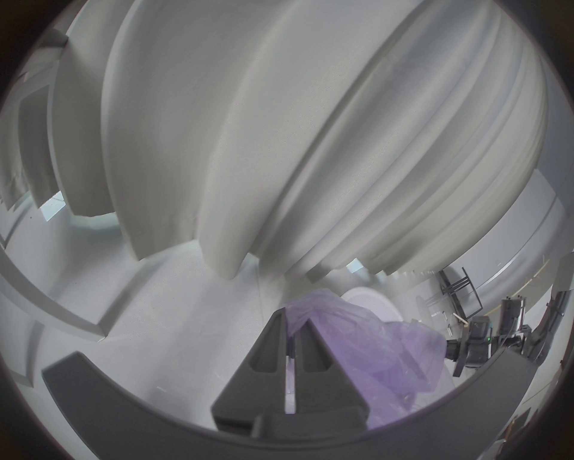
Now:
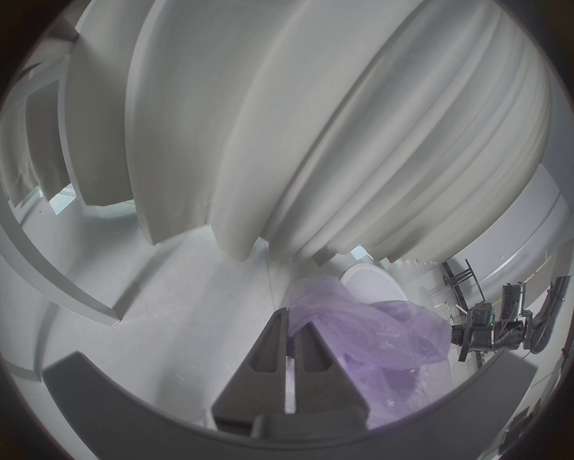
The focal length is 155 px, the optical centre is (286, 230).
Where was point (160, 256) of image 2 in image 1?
[145, 272]
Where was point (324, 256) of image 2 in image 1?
[318, 274]
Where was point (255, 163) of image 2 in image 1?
[241, 177]
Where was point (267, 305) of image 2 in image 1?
[258, 323]
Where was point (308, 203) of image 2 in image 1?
[301, 218]
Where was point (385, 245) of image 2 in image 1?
[382, 257]
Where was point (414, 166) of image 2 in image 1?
[415, 178]
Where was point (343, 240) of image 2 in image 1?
[338, 257]
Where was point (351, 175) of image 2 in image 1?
[348, 190]
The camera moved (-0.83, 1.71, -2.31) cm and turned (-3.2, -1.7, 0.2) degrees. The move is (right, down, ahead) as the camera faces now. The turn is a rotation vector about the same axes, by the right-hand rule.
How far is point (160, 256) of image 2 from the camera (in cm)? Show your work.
In image 1: (145, 272)
Lens distortion: too large to triangulate
Depth ≈ 32.1 cm
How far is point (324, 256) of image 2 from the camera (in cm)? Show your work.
In image 1: (318, 274)
Lens distortion: small
Corrected for the turn = (318, 274) rotated by (3.2, 1.7, -0.2) degrees = (322, 265)
Parallax in y = 265 - 256 = 9 px, too small to triangulate
Depth ≈ 44.7 cm
